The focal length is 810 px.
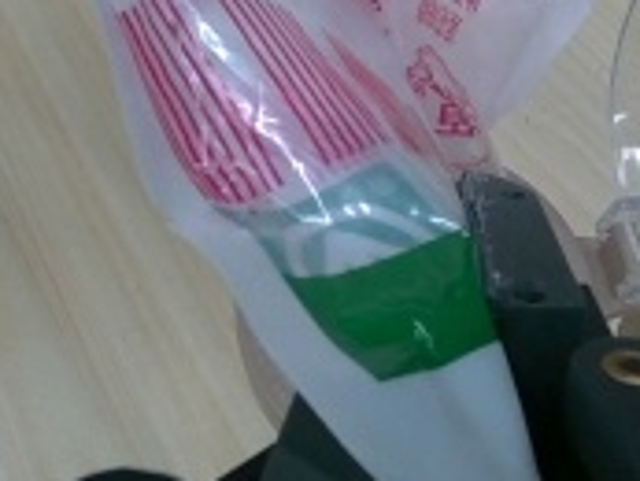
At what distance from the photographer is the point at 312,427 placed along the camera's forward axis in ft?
0.238

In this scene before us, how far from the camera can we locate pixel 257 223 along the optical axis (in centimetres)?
7.4

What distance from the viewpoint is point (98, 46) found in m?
0.335

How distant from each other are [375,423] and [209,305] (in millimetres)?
213

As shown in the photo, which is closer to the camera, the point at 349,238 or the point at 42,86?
the point at 349,238

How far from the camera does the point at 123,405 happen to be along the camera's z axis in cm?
26.4

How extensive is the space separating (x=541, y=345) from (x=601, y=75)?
0.876ft

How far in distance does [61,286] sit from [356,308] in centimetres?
23.0

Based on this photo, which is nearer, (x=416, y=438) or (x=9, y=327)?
(x=416, y=438)

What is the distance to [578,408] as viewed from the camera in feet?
0.232

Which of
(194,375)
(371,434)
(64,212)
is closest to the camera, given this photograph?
(371,434)

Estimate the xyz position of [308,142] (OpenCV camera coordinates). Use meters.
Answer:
(-0.001, -0.009, 0.074)

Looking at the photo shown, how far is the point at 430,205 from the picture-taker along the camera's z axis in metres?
0.076

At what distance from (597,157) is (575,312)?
0.236 metres

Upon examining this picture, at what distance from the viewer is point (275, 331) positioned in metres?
0.074

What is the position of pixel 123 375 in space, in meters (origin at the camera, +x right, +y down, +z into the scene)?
(-0.062, 0.043, 0.269)

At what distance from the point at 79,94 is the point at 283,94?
26.9cm

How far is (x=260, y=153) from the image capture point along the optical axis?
74mm

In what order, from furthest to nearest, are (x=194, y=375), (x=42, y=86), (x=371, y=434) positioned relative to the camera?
1. (x=42, y=86)
2. (x=194, y=375)
3. (x=371, y=434)

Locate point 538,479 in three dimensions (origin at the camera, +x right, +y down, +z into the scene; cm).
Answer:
(2.0, 2.2, 7.3)

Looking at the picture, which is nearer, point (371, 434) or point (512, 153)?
point (371, 434)

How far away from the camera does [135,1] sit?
0.248ft

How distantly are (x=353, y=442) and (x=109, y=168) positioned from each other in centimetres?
25.4
